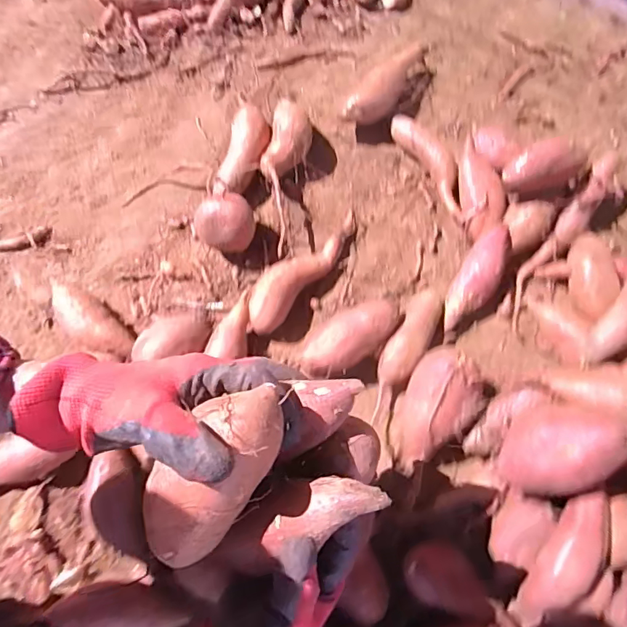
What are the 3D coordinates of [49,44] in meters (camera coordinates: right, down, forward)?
(-0.395, -0.403, 0.718)

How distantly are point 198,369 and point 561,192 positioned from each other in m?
0.529

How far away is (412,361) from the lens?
54.3cm

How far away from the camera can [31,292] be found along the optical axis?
0.599 metres

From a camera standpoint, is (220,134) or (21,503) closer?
(21,503)

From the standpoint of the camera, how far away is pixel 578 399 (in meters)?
0.478

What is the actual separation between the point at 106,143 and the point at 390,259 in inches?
16.71

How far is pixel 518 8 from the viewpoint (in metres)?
0.750

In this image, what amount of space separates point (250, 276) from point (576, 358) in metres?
0.391

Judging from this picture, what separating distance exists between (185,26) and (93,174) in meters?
0.266

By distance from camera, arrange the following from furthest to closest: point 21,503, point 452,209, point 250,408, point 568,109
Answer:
point 568,109 > point 452,209 > point 21,503 > point 250,408

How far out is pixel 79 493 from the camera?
0.535 meters

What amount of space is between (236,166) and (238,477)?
442 millimetres

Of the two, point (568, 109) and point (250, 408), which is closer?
point (250, 408)

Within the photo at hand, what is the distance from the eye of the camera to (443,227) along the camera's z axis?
643 millimetres

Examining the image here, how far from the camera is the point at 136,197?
644 millimetres

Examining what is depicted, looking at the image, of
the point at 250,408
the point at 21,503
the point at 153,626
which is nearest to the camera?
the point at 250,408

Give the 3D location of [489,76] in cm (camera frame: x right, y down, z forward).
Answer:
(25.5, -34.3, 69.4)

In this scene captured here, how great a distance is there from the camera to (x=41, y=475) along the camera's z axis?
1.688 feet

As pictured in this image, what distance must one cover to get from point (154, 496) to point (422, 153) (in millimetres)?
530

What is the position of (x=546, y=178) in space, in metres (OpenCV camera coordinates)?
(0.279, -0.162, 0.574)

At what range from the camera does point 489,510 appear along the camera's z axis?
50.8 centimetres
